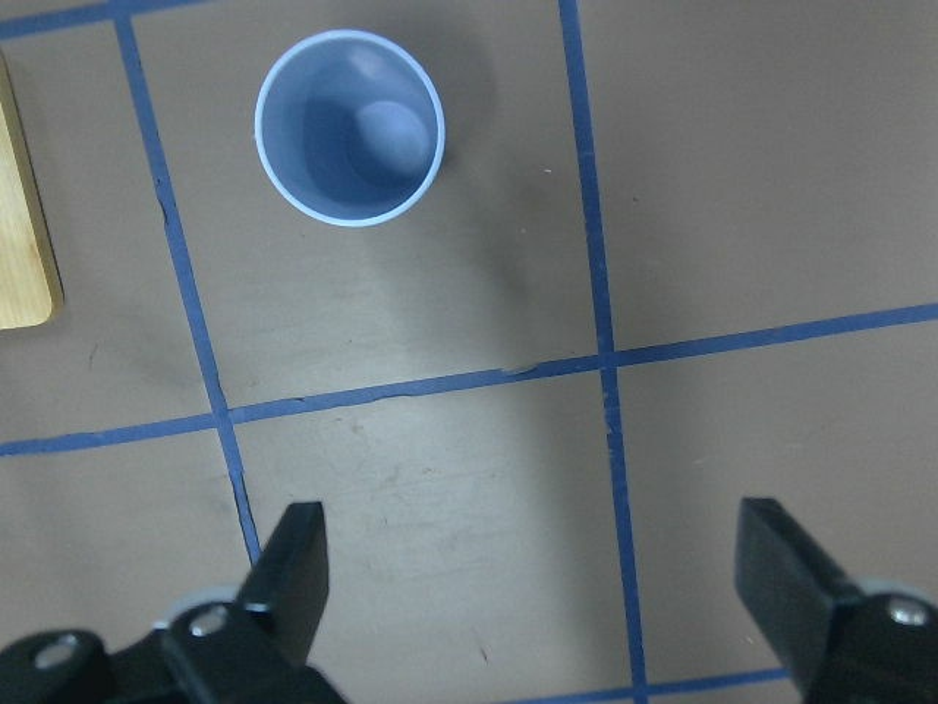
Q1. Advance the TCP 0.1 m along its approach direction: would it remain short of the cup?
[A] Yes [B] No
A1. A

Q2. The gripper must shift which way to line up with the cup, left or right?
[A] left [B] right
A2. A

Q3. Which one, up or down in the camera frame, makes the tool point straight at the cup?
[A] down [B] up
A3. B

